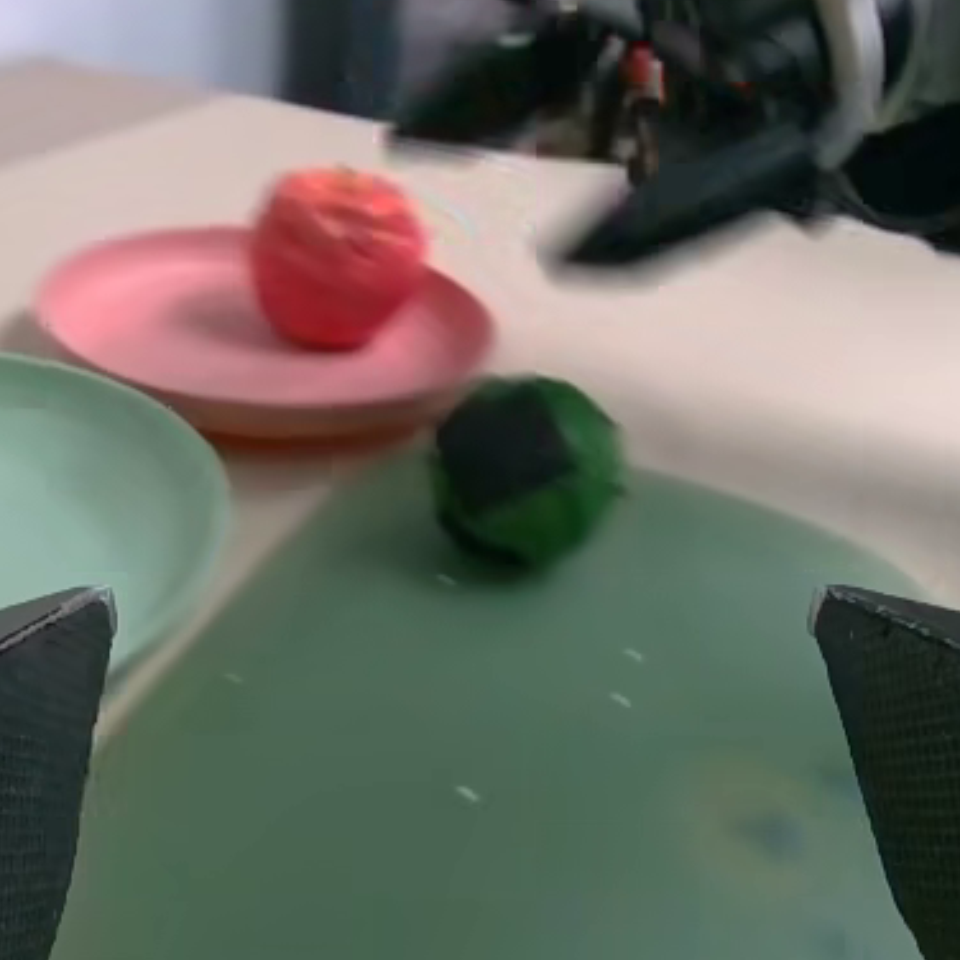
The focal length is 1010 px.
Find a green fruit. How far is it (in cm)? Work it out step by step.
Position in the image: (529, 453)
Opposite edges: (459, 405), (589, 535)
Span in pixels = sqrt((589 - 459)^2 + (535 - 405)^2) = 184 px
Actual span: about 5.8 cm
Distance = focal length * actual span / span in pixels = 1010 * 5.8 / 184 = 31.8 cm
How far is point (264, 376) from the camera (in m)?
0.417
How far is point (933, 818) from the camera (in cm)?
8.1
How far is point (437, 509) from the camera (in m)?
0.343
